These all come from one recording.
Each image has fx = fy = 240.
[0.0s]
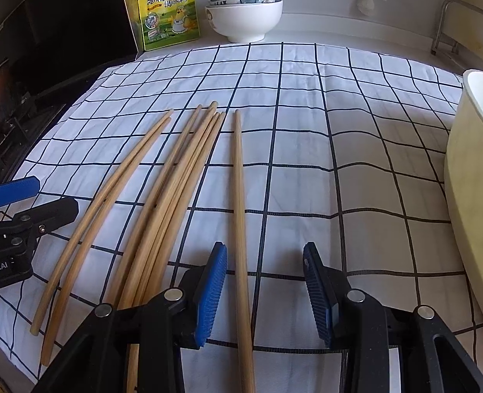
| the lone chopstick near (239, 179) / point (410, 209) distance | 0.119m |
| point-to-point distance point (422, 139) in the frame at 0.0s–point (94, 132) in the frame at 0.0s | 0.351m |
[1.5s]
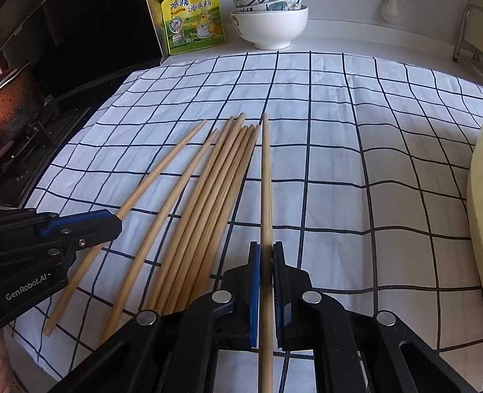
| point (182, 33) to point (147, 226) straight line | 0.435m |
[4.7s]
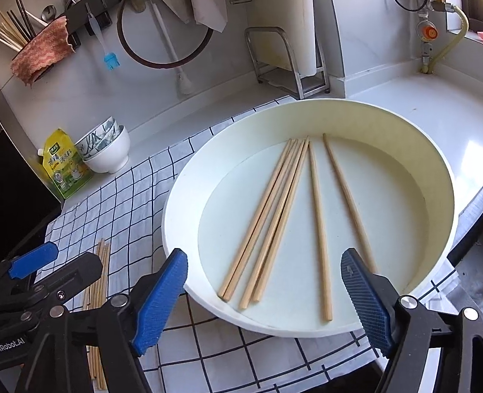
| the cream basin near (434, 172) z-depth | 0.182m |
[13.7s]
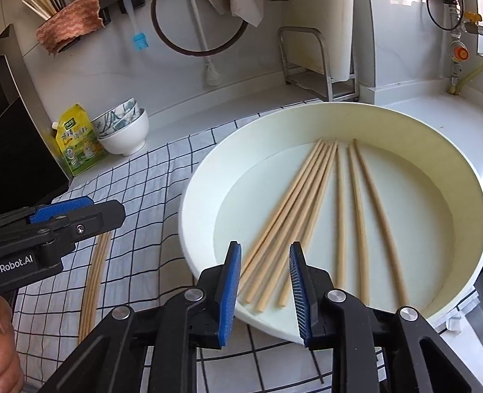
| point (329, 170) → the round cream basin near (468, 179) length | 0.165m |
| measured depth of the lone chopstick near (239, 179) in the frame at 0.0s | 0.161m |
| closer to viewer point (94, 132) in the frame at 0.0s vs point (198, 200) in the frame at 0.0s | point (198, 200) in the frame at 0.0s |
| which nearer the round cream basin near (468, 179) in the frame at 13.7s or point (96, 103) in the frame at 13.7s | the round cream basin near (468, 179) in the frame at 13.7s |
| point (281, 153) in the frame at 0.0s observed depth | 0.174m |
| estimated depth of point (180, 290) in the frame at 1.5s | 0.135m |
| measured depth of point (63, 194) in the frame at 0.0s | 0.182m |
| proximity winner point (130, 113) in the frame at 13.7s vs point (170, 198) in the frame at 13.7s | point (170, 198) in the frame at 13.7s |
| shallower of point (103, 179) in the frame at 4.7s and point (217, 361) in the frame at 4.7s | point (217, 361) in the frame at 4.7s |
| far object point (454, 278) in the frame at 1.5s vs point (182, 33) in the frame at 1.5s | point (182, 33) in the frame at 1.5s |
